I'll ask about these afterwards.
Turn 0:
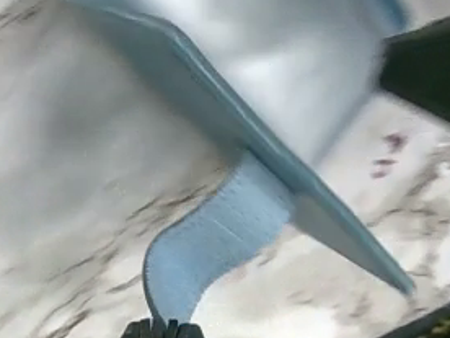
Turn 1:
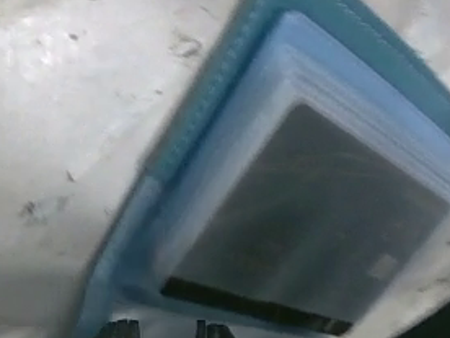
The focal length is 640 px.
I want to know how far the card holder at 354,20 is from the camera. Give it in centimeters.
The depth is 16.2 cm.

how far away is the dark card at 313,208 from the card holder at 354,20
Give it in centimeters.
Around 4.6 cm, point to point.

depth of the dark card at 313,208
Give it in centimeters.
The depth is 15.9 cm.

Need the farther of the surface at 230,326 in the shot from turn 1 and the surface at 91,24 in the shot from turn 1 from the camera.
Probably the surface at 230,326 in the shot from turn 1.

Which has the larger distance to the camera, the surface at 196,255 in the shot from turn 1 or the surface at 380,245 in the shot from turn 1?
The surface at 380,245 in the shot from turn 1 is farther.

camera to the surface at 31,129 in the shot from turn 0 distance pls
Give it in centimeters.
19.0 cm or so.

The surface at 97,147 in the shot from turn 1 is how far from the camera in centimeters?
Approximately 13.6 cm.

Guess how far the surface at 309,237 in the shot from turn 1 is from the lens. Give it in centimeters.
Roughly 16.4 cm from the viewpoint.

